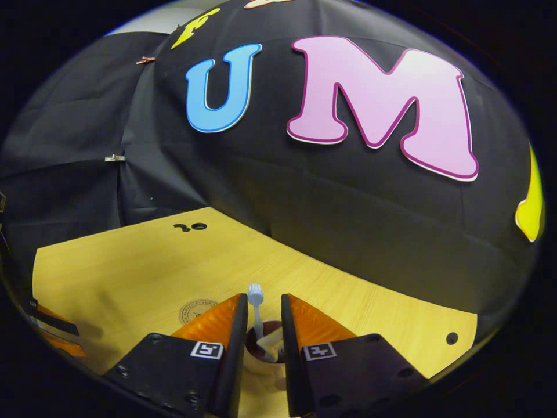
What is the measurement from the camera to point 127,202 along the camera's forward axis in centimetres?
74.2

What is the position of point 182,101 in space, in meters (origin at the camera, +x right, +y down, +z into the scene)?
(-0.342, -0.457, 0.511)

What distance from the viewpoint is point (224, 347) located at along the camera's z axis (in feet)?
0.206

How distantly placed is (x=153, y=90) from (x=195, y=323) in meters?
1.098

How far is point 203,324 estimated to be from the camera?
0.084m

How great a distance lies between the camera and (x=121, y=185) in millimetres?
712

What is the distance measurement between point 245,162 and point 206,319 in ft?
1.418

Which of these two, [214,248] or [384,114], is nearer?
[384,114]

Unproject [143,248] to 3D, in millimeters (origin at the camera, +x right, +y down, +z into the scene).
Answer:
(-363, 118, 396)

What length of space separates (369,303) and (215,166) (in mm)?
595

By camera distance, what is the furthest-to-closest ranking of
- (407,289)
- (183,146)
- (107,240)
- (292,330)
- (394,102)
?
(183,146) → (107,240) → (407,289) → (394,102) → (292,330)

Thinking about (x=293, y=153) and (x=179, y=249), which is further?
(x=179, y=249)

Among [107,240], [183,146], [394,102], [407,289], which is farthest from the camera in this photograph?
[183,146]

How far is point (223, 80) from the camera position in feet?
1.243

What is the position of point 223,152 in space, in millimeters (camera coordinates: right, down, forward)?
(-155, -185, 500)

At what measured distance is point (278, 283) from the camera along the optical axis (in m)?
0.366

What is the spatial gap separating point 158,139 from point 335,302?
99.4cm

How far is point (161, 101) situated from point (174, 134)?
0.807 feet

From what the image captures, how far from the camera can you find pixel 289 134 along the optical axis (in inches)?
14.04

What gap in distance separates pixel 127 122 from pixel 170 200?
0.577 m

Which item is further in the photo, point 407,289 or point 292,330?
point 407,289

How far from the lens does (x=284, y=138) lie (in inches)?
14.47

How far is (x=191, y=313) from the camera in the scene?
0.250 metres
